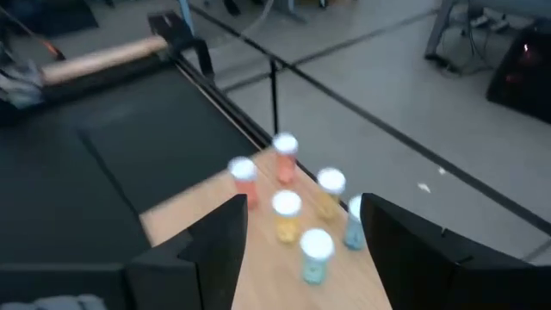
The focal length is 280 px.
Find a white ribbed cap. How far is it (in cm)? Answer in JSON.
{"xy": [242, 168], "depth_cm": 29.0}
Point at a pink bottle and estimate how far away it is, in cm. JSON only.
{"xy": [286, 143], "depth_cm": 31.3}
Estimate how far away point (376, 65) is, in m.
2.354
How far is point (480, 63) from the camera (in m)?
2.293
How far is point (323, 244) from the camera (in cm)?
22.7
